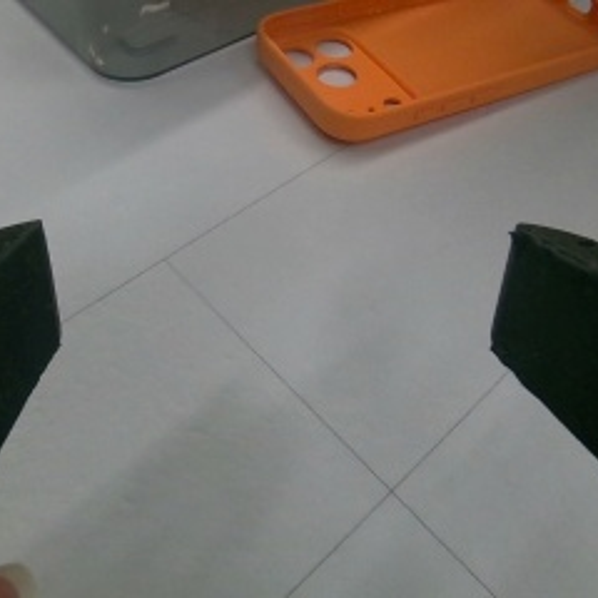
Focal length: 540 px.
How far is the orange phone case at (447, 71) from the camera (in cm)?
22.4
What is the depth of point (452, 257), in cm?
16.9
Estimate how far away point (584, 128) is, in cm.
20.5
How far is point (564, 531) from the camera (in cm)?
12.2
